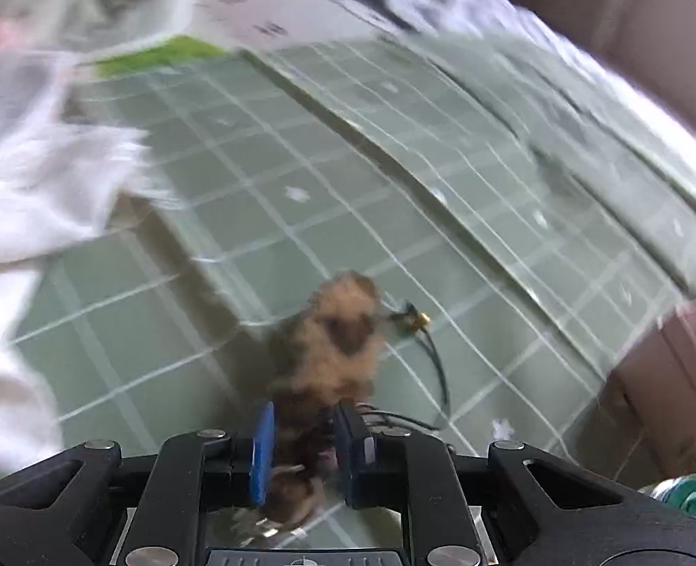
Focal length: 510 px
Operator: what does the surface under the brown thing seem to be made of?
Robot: fabric, like a bedsheet
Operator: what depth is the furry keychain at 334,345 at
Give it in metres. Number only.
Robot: 0.24
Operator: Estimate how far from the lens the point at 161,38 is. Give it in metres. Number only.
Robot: 0.45
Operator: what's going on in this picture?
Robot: a black gripper is reaching over a small fuzzy brown item with a dark cord, lying on green checked fabric with some white cloth off to the left.
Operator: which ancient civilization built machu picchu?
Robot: the inca
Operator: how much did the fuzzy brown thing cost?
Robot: can't tell from the photo
